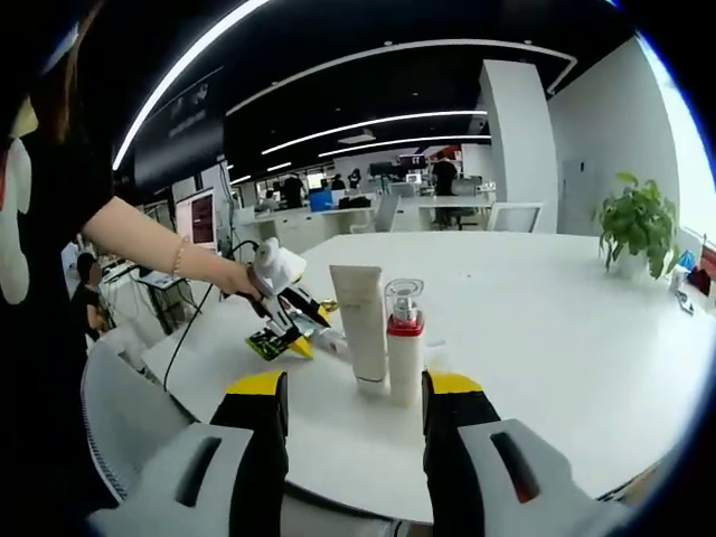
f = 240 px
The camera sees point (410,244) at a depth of 99.1 centimeters.
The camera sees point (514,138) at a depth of 193.4 centimeters.
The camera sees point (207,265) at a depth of 33.2 centimeters.
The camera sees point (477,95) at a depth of 293.6 centimeters.
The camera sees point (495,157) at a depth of 243.8 centimeters.
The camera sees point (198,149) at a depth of 56.4 centimeters.
